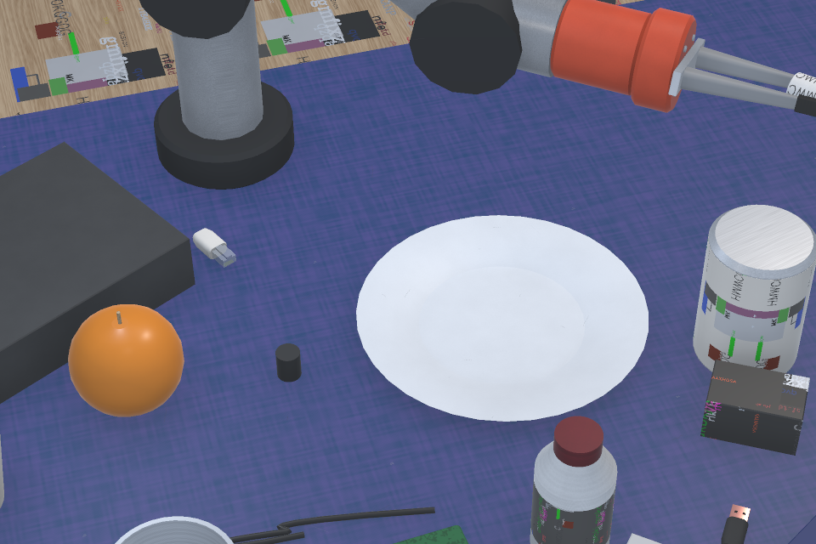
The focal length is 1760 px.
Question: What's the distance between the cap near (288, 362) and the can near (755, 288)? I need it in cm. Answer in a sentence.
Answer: As the crow flies, the cap near (288, 362) to the can near (755, 288) is 32.5 centimetres.

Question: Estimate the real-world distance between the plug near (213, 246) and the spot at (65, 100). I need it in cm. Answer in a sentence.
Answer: A straight line from the plug near (213, 246) to the spot at (65, 100) would be 174.5 centimetres long.

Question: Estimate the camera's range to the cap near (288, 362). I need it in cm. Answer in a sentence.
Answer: From where the picture was taken, the cap near (288, 362) is about 122.9 centimetres away.

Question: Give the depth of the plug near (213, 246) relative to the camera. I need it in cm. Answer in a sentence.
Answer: The plug near (213, 246) lies at roughly 133.0 centimetres from the camera.

